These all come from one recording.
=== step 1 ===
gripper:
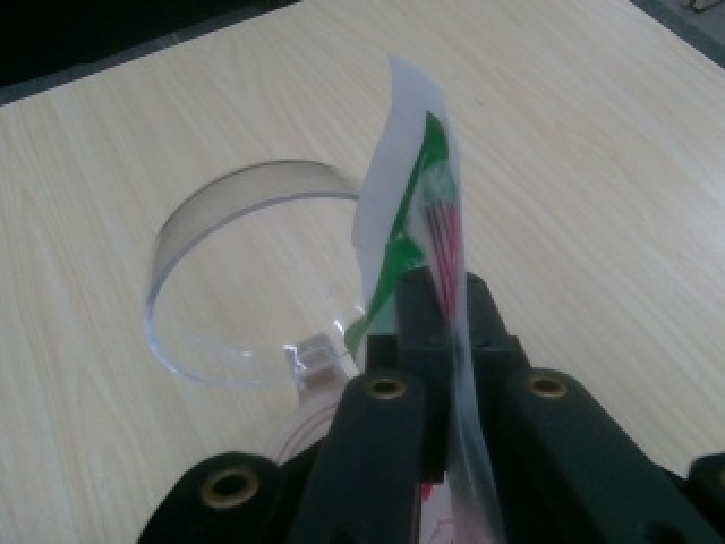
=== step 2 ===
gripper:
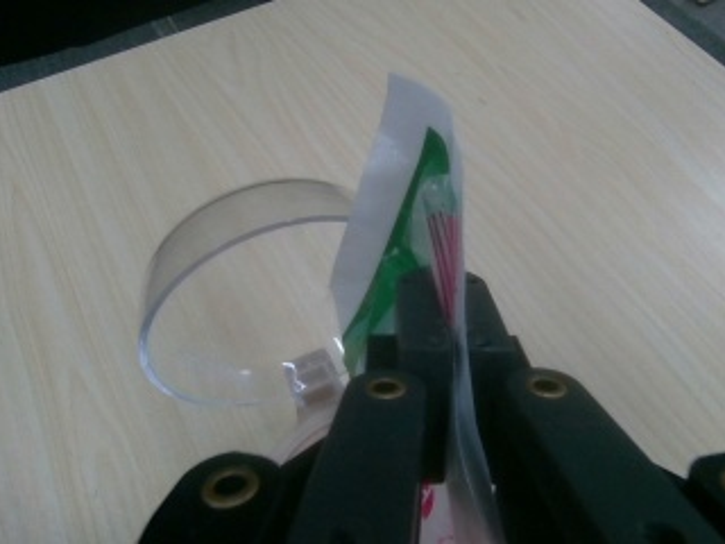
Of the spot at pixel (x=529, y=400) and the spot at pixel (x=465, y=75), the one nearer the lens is the spot at pixel (x=529, y=400).
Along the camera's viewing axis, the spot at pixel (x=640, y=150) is 348 mm out.
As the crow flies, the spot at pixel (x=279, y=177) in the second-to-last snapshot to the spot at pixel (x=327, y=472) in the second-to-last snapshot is 87 mm.
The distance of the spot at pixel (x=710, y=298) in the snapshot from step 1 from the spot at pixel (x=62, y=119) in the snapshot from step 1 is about 470 mm.
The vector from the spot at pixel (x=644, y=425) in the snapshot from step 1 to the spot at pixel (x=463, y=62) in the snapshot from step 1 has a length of 299 mm.
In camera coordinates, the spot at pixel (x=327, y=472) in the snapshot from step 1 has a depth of 55 mm.
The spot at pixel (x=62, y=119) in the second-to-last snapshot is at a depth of 380 mm.
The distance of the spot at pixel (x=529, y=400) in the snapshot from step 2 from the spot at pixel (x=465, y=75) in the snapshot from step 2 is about 362 mm.
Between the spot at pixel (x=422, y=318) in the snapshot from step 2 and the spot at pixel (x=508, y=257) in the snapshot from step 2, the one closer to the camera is the spot at pixel (x=422, y=318) in the snapshot from step 2.
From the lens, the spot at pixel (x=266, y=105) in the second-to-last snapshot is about 381 mm away.
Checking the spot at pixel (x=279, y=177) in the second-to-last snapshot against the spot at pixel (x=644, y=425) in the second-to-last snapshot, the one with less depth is the spot at pixel (x=279, y=177) in the second-to-last snapshot.
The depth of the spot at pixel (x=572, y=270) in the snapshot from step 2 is 306 mm.
